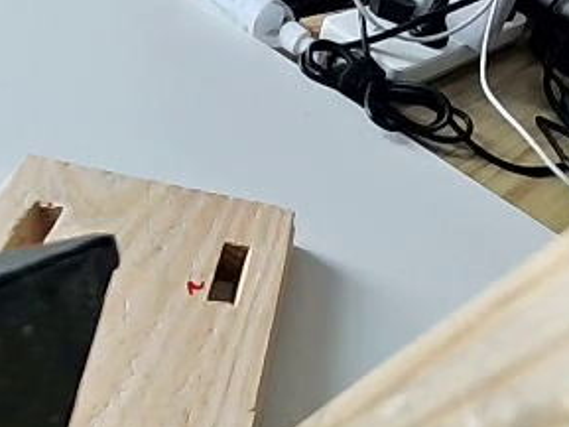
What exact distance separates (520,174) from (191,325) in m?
0.23

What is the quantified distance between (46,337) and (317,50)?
1.140 feet

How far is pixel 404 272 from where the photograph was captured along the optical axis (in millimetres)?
286

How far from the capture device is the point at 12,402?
73 millimetres

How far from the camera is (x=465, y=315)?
60 millimetres

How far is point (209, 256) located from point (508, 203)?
0.606ft

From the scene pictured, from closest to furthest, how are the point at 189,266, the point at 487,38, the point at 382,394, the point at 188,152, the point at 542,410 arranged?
the point at 542,410 < the point at 382,394 < the point at 189,266 < the point at 188,152 < the point at 487,38

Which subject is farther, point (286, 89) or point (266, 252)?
point (286, 89)

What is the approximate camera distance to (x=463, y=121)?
0.39m

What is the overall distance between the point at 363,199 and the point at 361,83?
0.10m

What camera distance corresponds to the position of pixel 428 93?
1.272 ft

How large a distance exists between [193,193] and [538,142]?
244mm

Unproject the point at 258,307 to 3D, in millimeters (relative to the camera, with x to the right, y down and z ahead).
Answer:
(-9, 36, 226)

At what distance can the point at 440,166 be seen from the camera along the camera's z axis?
346mm

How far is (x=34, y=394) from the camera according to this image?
78 mm

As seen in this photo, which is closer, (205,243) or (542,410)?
(542,410)

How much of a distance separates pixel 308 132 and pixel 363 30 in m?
0.11

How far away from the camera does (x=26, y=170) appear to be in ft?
0.87

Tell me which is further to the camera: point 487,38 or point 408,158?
point 487,38

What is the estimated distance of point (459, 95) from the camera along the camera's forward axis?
0.41 meters

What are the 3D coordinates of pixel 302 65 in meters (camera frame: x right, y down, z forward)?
(0.012, -0.097, 0.393)

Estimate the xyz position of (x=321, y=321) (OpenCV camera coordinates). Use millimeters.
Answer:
(17, 48, 261)

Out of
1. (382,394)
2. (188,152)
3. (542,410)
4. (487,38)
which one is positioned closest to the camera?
(542,410)
